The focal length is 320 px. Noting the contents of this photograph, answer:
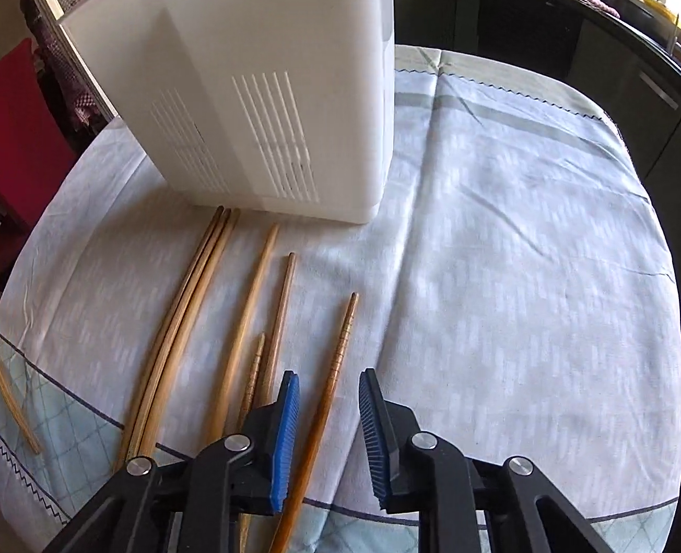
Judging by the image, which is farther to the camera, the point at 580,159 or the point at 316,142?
the point at 580,159

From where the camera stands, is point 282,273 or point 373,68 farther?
point 282,273

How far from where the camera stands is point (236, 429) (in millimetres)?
128

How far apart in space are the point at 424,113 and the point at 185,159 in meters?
0.177

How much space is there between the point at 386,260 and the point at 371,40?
4.19 inches

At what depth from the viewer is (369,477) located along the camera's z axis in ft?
0.380

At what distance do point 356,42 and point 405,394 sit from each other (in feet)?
0.446

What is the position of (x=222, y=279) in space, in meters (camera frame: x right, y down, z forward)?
(-0.064, 0.001, 0.168)

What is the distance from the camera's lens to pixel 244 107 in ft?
0.373

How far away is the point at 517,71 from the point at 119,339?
44.5cm

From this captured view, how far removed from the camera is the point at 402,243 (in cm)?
16.8

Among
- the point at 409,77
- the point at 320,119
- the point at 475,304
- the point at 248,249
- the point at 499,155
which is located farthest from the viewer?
the point at 409,77

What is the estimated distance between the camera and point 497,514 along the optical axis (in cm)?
5.7

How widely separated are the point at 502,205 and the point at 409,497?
0.169 m

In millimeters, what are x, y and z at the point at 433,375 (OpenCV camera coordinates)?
(42, 43, 134)

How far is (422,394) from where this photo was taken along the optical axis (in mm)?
131

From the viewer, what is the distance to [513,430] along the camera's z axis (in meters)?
0.118

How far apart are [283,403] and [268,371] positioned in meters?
0.047

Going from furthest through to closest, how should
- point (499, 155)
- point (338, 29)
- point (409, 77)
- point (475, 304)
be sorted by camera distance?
point (409, 77), point (499, 155), point (475, 304), point (338, 29)

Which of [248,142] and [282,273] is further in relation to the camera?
[282,273]

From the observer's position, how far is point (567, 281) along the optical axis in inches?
5.87

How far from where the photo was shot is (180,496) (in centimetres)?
5.8

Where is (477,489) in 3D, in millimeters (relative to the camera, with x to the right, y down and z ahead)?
(35, 52, 62)
